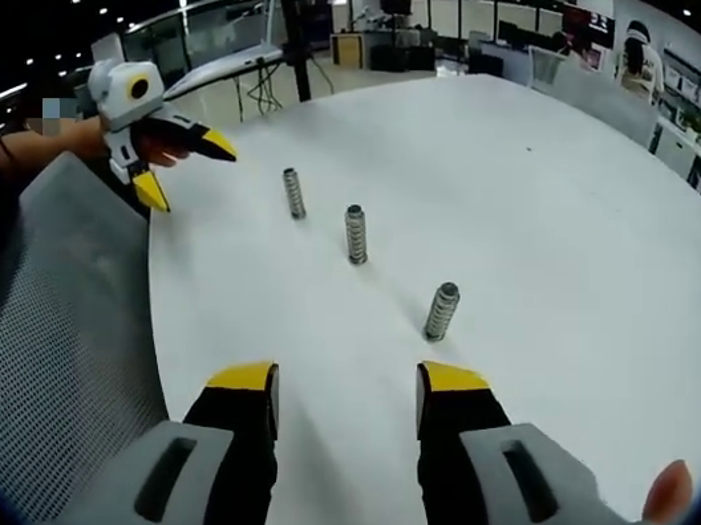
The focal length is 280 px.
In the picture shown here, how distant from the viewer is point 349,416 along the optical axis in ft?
0.537

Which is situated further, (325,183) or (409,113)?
(409,113)

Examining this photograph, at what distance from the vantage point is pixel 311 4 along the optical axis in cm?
376.6

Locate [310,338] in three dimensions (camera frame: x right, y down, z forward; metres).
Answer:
(-0.030, 0.058, 0.205)

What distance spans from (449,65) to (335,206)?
17.729ft

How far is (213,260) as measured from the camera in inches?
10.61

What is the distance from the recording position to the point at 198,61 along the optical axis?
12.025 ft

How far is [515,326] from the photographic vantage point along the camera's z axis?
19.4cm

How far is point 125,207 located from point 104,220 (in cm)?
4.6

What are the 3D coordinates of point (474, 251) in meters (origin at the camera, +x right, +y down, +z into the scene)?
(0.119, -0.010, 0.252)

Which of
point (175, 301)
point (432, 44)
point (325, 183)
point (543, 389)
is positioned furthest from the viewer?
point (432, 44)

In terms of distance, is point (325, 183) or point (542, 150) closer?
point (325, 183)

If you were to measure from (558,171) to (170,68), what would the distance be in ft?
19.726

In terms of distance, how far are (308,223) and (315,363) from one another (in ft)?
0.516

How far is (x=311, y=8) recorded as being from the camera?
3.829m

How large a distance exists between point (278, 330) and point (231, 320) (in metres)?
0.044

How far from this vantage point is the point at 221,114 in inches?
98.60

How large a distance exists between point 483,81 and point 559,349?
99.7 centimetres

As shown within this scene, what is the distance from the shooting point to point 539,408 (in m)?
0.146

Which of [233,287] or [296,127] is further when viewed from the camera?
[296,127]

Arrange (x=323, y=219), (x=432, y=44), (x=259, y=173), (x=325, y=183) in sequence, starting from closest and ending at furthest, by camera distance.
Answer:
(x=323, y=219)
(x=325, y=183)
(x=259, y=173)
(x=432, y=44)

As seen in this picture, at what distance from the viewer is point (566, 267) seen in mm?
226

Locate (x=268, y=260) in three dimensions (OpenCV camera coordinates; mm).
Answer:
(-78, -2, 263)
